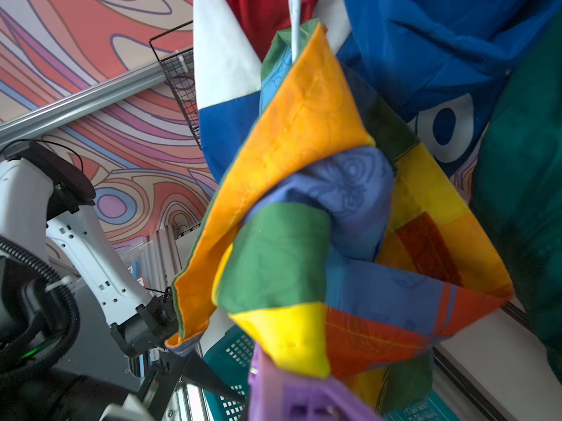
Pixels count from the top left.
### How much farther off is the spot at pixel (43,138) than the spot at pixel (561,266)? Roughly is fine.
11 inches

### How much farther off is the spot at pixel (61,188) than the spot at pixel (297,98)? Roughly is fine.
12 inches

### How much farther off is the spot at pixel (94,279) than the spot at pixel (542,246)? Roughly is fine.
7 inches

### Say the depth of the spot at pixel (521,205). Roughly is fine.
9 inches

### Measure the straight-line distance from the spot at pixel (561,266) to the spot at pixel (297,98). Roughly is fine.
10 inches

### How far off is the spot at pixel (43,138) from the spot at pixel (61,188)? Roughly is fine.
7 inches

